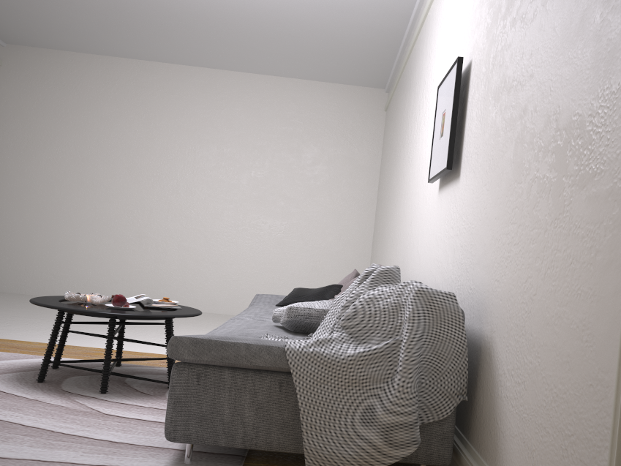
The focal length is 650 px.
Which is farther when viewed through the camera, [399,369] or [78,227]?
[78,227]

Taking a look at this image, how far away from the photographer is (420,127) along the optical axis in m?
4.96

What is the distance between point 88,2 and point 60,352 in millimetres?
4304

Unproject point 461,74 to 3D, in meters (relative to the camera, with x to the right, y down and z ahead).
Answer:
(0.76, -0.80, 3.24)

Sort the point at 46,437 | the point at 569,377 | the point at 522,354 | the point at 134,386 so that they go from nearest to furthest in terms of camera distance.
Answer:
the point at 569,377 < the point at 522,354 < the point at 46,437 < the point at 134,386

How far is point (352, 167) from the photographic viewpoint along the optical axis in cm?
867

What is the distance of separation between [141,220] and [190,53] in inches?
87.9

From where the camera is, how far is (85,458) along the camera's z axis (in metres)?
2.42

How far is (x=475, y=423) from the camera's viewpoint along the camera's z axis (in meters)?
2.40

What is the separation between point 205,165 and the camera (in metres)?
8.71

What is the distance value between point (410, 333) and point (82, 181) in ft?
24.0

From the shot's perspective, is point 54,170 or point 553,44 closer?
point 553,44

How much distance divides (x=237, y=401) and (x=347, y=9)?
4.68m

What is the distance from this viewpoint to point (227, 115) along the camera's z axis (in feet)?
28.6

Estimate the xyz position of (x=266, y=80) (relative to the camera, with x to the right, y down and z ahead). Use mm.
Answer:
(-578, -2022, 8743)

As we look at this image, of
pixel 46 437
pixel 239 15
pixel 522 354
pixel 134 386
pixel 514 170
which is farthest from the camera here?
pixel 239 15

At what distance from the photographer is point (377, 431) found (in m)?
2.23

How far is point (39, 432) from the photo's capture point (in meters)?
2.68

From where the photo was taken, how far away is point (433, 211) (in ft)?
12.8

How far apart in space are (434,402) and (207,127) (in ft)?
22.7

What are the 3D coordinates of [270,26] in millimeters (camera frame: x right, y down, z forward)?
(-416, -2158, 6892)

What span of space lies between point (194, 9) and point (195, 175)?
99.3 inches
